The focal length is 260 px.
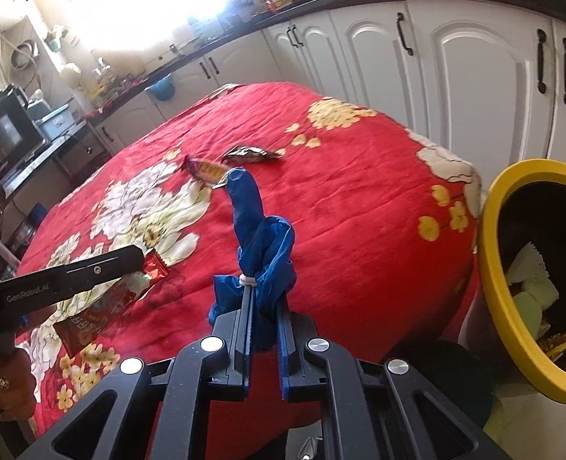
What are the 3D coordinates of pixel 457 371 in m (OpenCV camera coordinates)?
(0.151, 0.119, 0.159)

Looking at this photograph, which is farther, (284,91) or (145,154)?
(145,154)

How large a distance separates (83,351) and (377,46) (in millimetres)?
962

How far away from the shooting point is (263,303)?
10.5cm

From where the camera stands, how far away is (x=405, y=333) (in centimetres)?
16.5

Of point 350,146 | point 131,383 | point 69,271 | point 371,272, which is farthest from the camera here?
point 350,146

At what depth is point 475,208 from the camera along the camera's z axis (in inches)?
6.86

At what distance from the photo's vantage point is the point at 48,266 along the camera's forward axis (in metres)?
0.32

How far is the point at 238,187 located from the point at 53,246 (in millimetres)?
518

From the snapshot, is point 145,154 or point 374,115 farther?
point 145,154

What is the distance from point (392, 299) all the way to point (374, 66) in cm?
85.5

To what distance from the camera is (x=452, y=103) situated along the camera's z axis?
1.673ft

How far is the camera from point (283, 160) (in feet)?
0.87

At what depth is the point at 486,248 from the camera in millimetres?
169

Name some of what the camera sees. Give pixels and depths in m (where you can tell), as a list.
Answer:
- yellow bin [499,291]
- blue glove [262,240]: 0.119 m

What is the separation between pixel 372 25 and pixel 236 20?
4.968ft

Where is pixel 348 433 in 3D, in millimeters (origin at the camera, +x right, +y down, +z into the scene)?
(15, 45, 43)

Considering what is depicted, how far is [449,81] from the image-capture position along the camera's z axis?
0.47 meters
